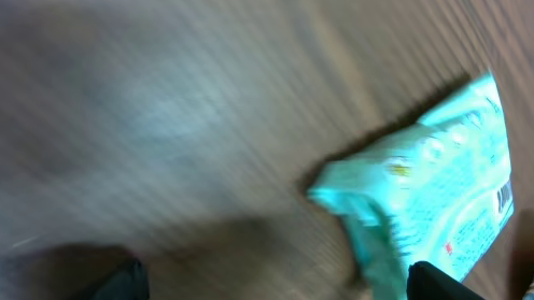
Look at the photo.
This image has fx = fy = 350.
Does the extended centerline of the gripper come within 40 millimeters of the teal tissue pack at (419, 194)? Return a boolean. false
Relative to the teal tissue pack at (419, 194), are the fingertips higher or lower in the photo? lower
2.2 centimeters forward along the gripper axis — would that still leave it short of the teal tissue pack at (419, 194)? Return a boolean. true
